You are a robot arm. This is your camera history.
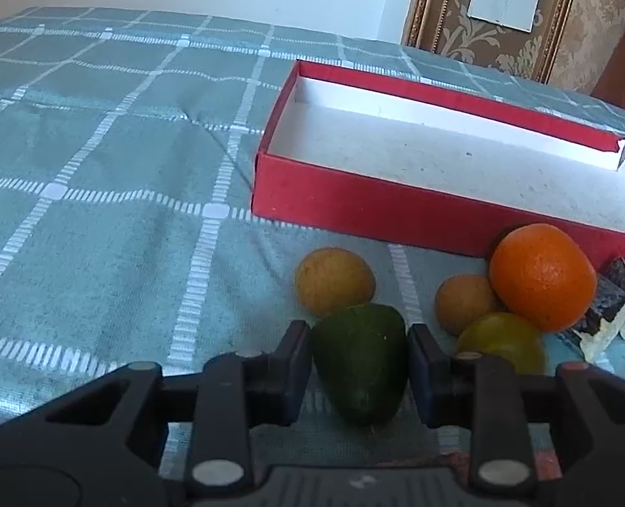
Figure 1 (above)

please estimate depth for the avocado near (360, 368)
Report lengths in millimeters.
135
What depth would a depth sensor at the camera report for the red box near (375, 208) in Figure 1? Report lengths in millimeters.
226
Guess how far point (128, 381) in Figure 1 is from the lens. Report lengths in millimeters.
91
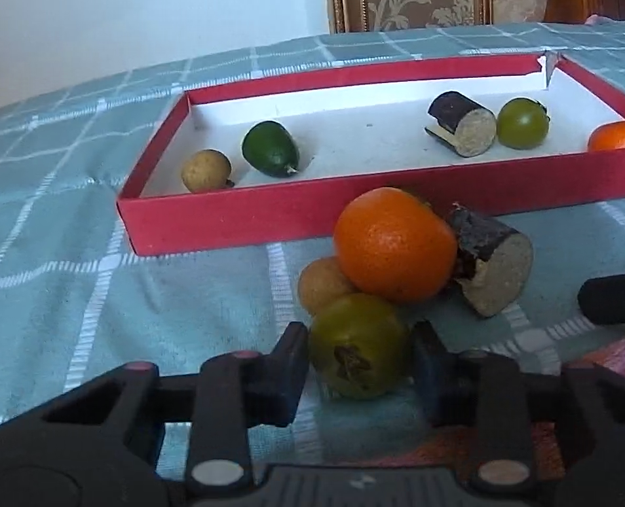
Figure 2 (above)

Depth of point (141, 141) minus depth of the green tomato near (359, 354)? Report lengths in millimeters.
245
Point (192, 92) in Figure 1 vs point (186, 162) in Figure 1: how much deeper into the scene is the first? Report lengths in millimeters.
90
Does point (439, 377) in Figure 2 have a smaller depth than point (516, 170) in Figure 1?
Yes.
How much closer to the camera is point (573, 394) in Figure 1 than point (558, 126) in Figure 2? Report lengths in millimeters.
238
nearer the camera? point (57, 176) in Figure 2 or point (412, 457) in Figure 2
point (412, 457) in Figure 2
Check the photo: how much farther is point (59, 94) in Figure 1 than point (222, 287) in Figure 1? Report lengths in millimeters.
123
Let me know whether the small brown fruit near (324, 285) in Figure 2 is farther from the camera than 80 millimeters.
Yes.
